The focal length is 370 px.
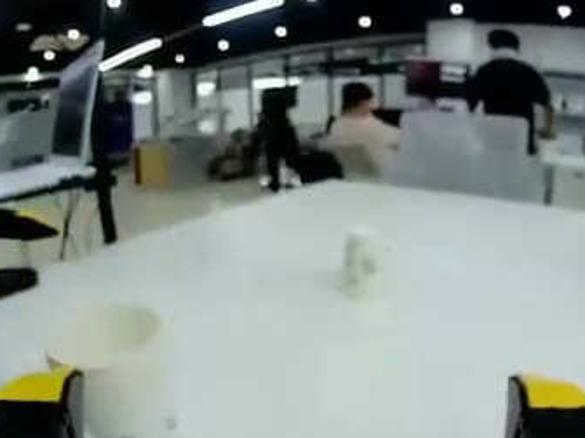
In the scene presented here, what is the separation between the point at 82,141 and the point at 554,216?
1098mm

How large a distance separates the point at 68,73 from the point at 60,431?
91.0cm

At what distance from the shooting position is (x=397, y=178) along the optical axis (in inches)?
47.85

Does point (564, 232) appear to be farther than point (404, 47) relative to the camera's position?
No

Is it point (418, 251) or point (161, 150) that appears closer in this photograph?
point (418, 251)

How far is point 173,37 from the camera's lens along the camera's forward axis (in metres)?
5.09

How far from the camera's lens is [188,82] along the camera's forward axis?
5469 millimetres

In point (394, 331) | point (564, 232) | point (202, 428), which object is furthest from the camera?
point (564, 232)

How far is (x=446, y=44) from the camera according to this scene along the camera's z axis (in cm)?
463.6

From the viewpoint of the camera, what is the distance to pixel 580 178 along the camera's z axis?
210.3cm

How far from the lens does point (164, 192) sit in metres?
5.34

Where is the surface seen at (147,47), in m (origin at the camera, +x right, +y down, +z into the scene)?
(-2.327, -2.750, 5.145)

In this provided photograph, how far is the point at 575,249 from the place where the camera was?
0.56 meters

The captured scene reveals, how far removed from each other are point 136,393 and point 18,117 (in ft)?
21.62

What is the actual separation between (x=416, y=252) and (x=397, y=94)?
5278 mm

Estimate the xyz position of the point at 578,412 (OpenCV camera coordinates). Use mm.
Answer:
(74, 50, 63)

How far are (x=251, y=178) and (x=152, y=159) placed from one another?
1.62 meters

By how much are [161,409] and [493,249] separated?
1.964 ft

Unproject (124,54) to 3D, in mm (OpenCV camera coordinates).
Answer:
(-2772, -2719, 5222)

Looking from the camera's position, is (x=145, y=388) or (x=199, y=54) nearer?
(x=145, y=388)

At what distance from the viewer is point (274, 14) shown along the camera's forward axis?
512.7cm

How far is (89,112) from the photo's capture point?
1.880 ft

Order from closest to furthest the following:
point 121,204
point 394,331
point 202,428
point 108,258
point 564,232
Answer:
point 202,428
point 394,331
point 108,258
point 564,232
point 121,204
